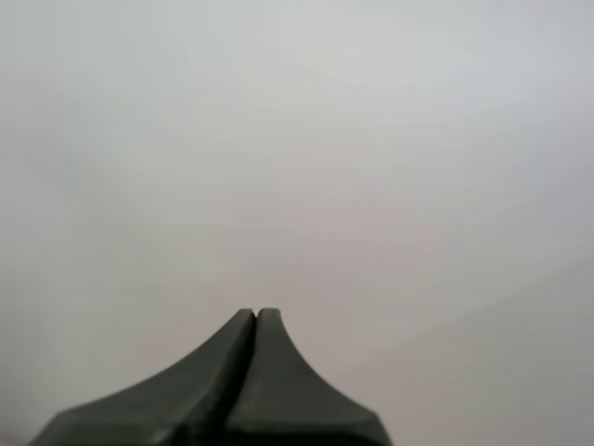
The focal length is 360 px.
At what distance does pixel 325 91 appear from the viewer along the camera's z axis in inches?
14.20

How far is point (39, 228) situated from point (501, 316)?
561 millimetres

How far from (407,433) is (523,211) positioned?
275 mm

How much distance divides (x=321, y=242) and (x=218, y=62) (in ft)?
0.72

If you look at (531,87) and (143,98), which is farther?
(143,98)

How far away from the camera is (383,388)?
405 mm

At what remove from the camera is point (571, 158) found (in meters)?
0.34

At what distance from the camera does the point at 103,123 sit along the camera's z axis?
42.0 centimetres

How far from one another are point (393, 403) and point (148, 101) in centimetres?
43.9

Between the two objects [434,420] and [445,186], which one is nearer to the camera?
[445,186]

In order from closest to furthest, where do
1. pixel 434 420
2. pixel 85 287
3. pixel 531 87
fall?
pixel 531 87
pixel 434 420
pixel 85 287

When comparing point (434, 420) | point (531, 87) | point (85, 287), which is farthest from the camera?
point (85, 287)

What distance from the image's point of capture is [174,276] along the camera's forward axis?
0.43m

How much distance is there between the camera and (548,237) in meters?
0.34

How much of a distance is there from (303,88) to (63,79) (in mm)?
292

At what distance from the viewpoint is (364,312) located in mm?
392

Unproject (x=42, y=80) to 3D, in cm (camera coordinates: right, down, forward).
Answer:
(-31.2, -17.6, 42.9)

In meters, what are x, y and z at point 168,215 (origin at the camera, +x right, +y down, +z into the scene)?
(-0.156, -0.013, 0.421)

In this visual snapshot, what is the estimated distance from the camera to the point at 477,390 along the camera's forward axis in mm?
381

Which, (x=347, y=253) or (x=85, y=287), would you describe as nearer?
(x=347, y=253)

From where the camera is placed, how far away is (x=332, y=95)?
0.36 m

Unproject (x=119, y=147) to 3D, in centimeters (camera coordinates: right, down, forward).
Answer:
(-21.4, -9.3, 42.1)

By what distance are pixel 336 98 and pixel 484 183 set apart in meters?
0.17
